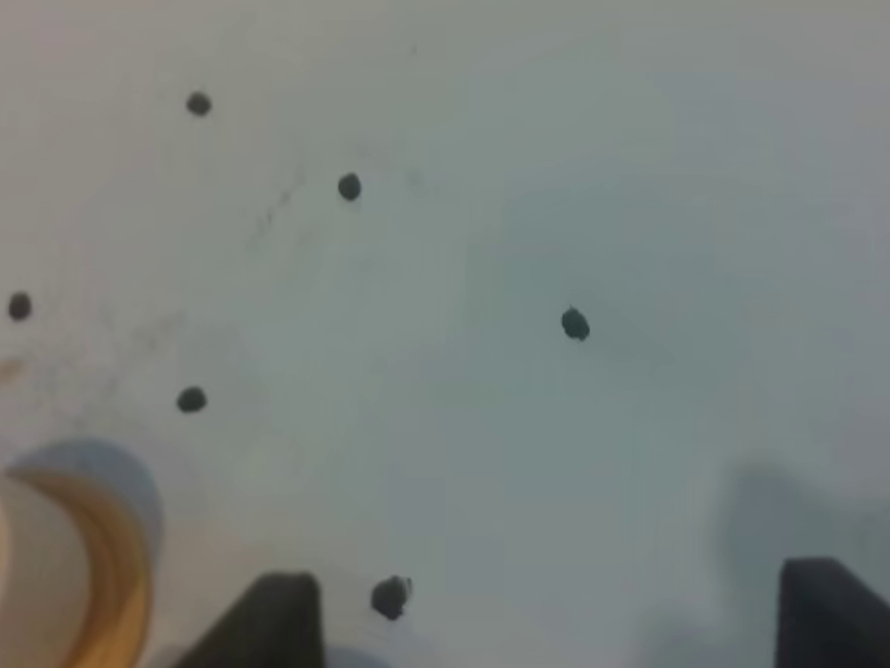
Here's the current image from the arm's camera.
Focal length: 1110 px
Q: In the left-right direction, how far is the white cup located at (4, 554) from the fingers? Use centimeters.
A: 10.6 left
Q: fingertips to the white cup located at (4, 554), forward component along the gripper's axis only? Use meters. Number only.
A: 0.105
